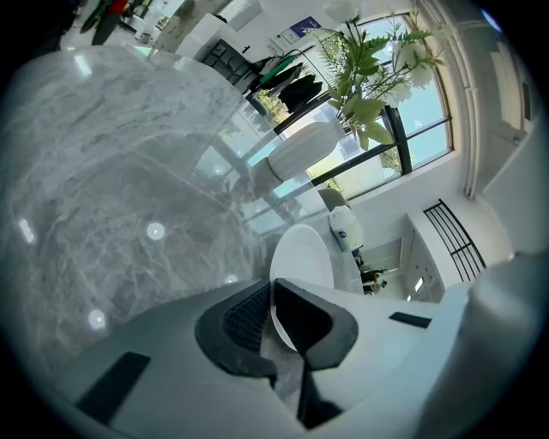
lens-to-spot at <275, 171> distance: 0.7 ft
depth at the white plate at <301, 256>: 0.5 ft
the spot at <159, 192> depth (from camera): 0.2 ft
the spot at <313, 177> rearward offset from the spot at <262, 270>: 9.9 ft
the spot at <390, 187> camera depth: 8.3 ft
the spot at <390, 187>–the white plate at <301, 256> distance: 12.5 ft
